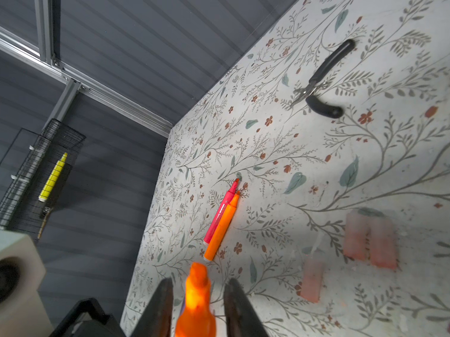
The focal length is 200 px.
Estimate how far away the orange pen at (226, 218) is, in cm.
31.6
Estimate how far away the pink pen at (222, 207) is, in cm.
33.2
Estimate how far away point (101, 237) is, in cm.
65.2
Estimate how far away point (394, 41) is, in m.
0.21
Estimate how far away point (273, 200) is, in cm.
27.6
